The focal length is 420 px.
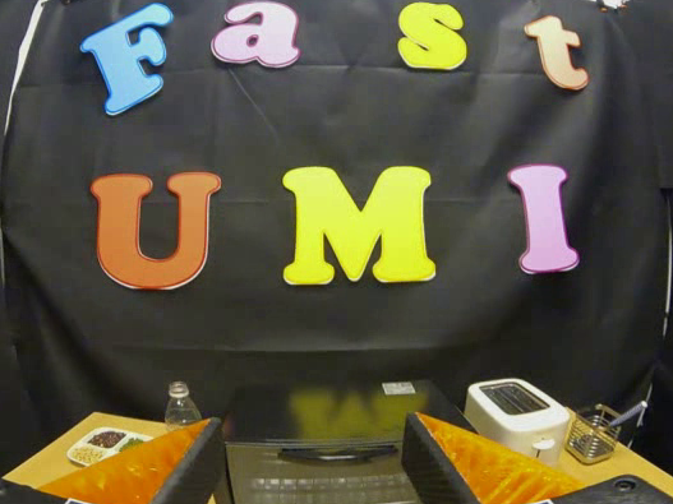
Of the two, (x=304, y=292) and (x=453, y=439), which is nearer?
(x=453, y=439)

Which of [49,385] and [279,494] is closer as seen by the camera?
[279,494]

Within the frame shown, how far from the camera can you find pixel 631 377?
2.810 feet

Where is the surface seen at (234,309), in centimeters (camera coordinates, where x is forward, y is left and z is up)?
(86.5, 22.3, -14.3)

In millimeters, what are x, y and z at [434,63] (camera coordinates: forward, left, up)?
(903, -251, 536)

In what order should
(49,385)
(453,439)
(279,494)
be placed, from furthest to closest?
(49,385)
(279,494)
(453,439)

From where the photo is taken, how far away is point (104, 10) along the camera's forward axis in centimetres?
82.8

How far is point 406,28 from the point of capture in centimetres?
89.9

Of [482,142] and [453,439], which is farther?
[482,142]

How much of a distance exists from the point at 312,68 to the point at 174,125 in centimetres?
36.9

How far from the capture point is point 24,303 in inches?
30.82

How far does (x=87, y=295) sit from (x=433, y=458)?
3.066 feet

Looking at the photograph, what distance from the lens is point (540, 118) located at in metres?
0.899

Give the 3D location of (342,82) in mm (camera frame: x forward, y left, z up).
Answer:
(910, -18, 466)

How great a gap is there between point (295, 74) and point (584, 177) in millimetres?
771

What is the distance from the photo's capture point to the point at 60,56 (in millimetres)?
802

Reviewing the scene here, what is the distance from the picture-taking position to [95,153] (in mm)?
835

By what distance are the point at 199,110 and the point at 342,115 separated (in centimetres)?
34.0

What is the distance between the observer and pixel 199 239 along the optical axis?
2.840ft

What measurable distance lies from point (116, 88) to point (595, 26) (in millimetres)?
1411

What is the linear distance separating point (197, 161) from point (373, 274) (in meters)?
0.494

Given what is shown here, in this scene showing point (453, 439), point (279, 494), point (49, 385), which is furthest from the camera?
point (49, 385)

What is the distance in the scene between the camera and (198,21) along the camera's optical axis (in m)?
0.871
